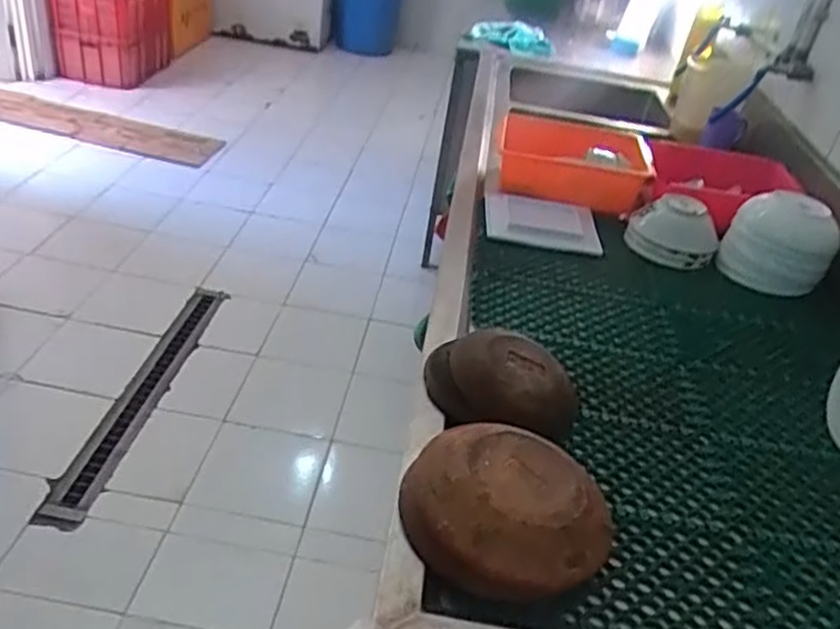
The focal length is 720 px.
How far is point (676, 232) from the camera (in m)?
1.242
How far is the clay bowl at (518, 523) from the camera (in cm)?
70.3
